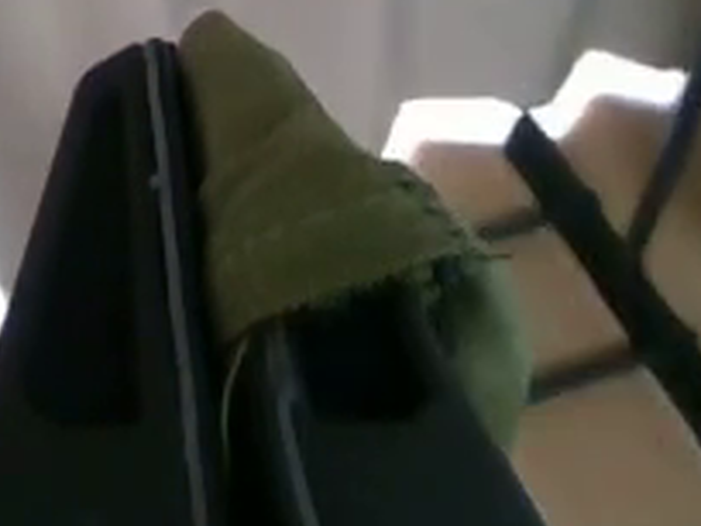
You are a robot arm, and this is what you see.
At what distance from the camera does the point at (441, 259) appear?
The distance between the camera and the point at (441, 259) comes out to 97 millimeters.

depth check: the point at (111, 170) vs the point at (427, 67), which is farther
When the point at (111, 170) and the point at (427, 67) are compared by camera distance, the farther is the point at (427, 67).

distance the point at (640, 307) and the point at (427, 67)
Between the point at (640, 307) and the point at (427, 67), the distance is 297 millimeters.

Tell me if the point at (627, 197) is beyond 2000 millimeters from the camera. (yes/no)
no

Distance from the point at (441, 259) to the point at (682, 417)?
Measured in 3D, the distance from the point at (682, 417) to the point at (441, 259) is 1019 millimeters.

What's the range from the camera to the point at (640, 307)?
From where the picture was taken, the point at (640, 307) is about 1117 millimeters away.

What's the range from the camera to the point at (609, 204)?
From the lens, the point at (609, 204) is about 1207 millimeters away.

